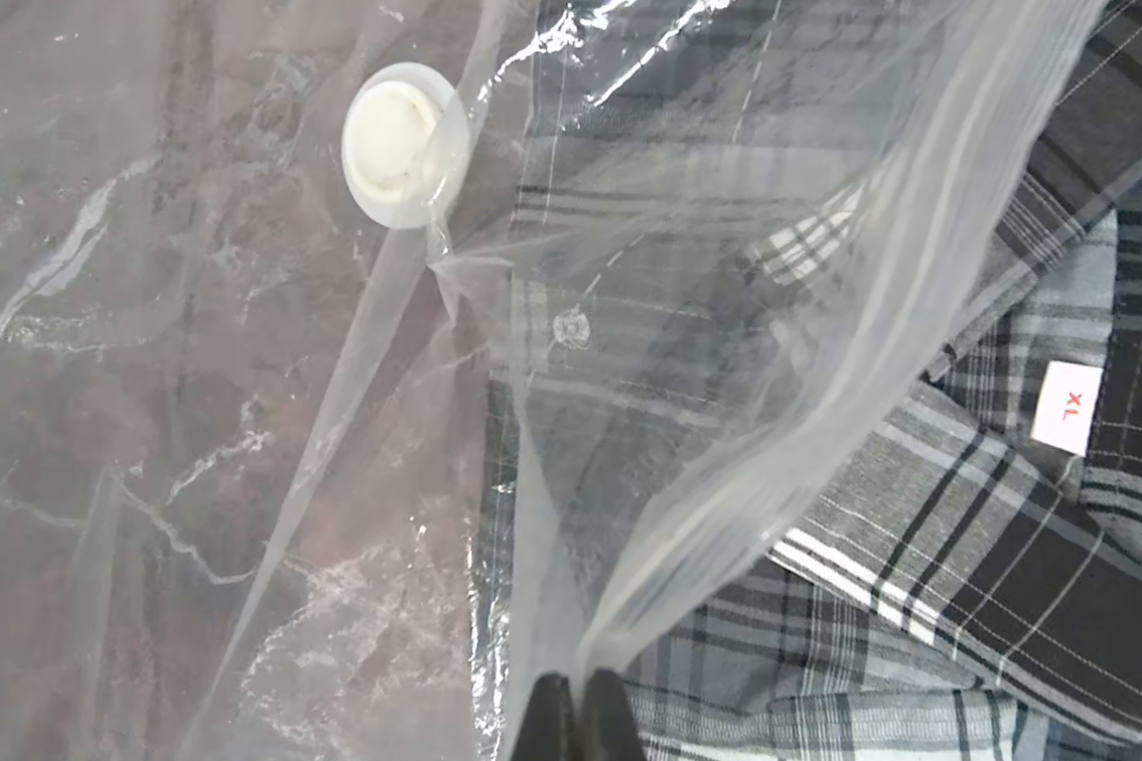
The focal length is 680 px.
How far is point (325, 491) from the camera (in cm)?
25.4
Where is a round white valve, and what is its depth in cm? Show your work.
Location: (405, 125)
Endpoints: (406, 62), (406, 227)
Size in pixels = 227 - 62 = 165 px
Physical size ~ 5.8 cm
Depth = focal length * physical size / size in pixels = 680 * 5.8 / 165 = 23.9 cm
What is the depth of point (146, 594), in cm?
27.0
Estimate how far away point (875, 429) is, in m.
0.177
